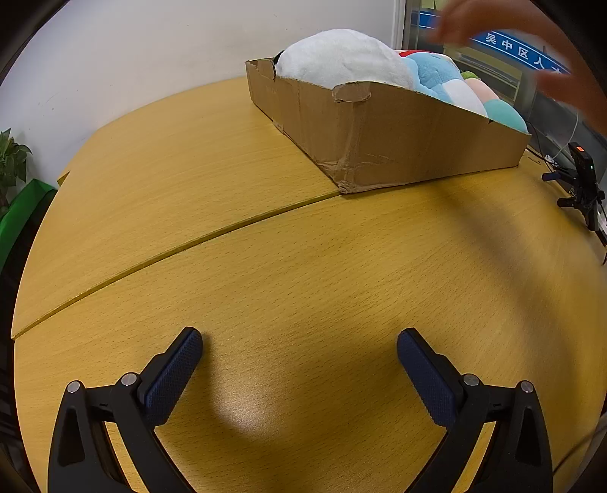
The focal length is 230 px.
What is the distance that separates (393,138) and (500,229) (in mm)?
147

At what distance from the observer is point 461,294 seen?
12.9 centimetres

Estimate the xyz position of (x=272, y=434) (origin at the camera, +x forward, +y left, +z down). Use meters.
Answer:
(0.087, 0.013, 0.080)

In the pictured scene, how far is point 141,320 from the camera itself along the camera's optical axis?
11.9 cm

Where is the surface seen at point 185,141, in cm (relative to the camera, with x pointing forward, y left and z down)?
(27.0, 16.2, -17.0)

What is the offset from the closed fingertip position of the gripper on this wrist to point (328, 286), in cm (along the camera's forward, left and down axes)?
(0.4, -1.6, -2.0)

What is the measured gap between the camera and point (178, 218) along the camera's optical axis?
0.565ft

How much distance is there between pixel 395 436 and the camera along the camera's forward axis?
0.273ft

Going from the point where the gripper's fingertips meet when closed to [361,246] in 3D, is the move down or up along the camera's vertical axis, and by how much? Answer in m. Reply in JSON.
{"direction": "up", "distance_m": 0.045}

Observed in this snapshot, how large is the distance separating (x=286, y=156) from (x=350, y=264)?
0.146 meters

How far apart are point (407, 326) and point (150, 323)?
152 mm

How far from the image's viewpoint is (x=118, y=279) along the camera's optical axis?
0.139 meters

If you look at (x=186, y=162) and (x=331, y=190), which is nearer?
(x=331, y=190)

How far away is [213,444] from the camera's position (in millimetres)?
82

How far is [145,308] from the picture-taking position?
0.125 m

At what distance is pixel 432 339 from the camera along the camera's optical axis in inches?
4.44

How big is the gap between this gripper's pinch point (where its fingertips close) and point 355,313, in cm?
3.2

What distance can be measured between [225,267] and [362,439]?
126 mm

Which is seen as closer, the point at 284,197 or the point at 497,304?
the point at 497,304

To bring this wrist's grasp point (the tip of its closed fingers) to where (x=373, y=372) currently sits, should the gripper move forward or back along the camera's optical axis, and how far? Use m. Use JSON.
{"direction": "back", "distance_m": 0.026}

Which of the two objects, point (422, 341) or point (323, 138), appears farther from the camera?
point (323, 138)

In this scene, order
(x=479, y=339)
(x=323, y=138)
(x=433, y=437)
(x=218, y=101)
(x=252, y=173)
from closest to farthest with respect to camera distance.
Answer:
(x=433, y=437) < (x=479, y=339) < (x=323, y=138) < (x=252, y=173) < (x=218, y=101)

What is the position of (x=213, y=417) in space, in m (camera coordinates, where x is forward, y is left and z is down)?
(0.091, 0.043, 0.076)

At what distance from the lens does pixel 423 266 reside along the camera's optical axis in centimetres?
14.4

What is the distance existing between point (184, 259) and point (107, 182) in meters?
0.226

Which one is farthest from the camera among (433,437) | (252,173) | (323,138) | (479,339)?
(252,173)
